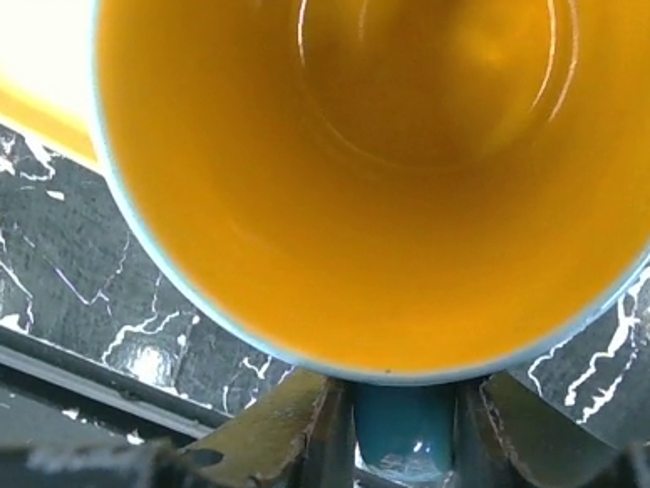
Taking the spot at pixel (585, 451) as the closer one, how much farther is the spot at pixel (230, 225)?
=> Approximately 4 centimetres.
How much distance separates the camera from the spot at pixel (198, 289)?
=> 10 centimetres from the camera.
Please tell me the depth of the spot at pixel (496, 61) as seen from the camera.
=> Somewhere near 14 centimetres.
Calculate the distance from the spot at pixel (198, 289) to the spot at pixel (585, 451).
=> I'd say 6 centimetres.
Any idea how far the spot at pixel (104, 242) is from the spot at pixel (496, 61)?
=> 16 centimetres
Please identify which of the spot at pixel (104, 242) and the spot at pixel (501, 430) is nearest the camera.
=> The spot at pixel (501, 430) is nearer the lens.
